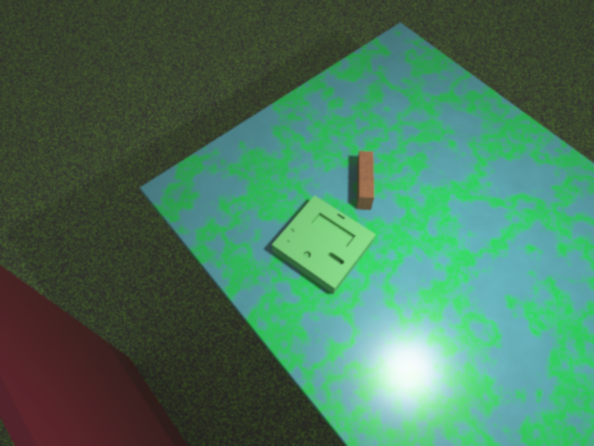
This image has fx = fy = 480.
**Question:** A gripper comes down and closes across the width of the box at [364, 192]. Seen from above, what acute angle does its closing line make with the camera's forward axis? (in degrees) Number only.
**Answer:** 87

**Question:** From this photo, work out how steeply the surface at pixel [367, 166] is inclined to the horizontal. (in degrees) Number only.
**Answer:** 0

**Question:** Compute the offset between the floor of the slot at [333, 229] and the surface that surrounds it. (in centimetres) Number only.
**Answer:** 1.2

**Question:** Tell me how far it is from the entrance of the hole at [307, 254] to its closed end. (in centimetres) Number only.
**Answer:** 0.8

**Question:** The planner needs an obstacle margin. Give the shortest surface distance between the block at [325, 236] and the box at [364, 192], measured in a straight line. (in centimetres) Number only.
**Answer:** 4.0

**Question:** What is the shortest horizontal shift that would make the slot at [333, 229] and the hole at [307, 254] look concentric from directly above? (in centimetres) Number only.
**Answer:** 7.5

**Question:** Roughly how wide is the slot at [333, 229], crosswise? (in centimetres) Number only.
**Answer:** 3.0

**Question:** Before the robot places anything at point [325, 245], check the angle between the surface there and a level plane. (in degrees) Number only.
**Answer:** 0

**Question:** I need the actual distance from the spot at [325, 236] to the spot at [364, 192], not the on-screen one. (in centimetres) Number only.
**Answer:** 11.9

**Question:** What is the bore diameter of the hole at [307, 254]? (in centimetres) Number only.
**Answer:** 1.5

